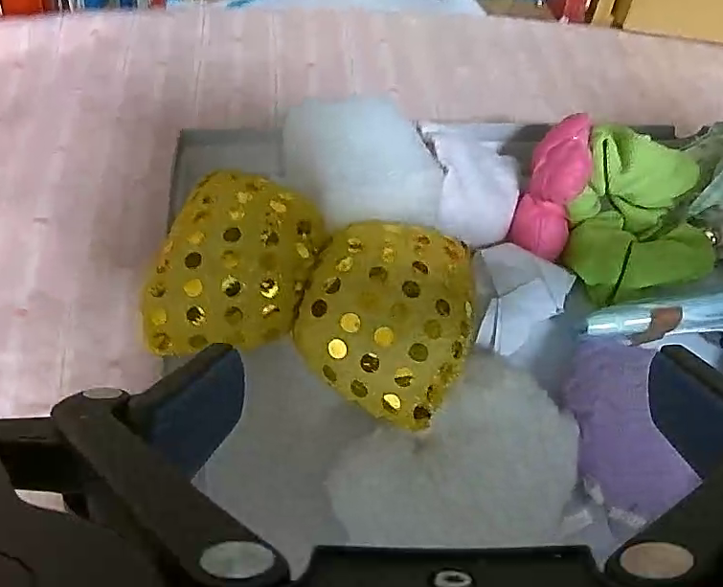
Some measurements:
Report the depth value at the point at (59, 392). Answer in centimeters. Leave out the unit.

25.3

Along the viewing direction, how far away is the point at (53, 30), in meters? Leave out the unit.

0.376

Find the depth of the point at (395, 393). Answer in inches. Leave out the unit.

8.4

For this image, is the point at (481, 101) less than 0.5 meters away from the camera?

Yes.

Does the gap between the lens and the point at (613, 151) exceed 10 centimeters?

Yes.

